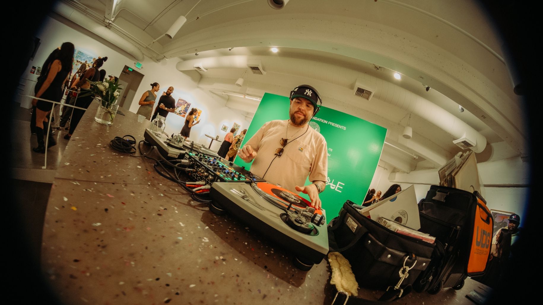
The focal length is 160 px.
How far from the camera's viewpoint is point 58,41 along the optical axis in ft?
18.1

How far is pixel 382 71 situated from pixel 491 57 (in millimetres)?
1410

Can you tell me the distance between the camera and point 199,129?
875cm

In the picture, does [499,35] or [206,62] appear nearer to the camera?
[499,35]

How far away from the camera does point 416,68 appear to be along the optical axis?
2145 millimetres

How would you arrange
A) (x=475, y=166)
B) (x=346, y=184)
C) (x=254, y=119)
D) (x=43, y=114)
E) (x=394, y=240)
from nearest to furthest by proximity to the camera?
(x=394, y=240)
(x=475, y=166)
(x=43, y=114)
(x=346, y=184)
(x=254, y=119)

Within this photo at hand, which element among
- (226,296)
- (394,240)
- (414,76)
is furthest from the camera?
(414,76)

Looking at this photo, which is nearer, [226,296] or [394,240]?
[226,296]

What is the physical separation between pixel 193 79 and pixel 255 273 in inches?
368

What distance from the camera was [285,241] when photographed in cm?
43

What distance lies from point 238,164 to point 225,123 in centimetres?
563

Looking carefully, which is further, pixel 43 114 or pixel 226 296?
pixel 43 114

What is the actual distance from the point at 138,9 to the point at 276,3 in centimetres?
577

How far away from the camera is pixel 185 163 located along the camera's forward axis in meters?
0.78

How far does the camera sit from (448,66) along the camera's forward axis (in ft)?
7.11

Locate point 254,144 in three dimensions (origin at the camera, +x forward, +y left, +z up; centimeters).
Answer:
(151, 16, 8)

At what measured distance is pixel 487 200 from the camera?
76.3 inches

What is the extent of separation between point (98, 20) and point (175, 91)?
299 cm

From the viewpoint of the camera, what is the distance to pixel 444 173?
115 centimetres

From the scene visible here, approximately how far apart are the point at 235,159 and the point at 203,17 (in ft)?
12.1

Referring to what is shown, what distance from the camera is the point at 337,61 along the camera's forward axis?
346 centimetres

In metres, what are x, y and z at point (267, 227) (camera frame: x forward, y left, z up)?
(0.44, 0.01, -0.21)

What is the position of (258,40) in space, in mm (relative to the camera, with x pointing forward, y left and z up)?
(2900, 234, 2028)
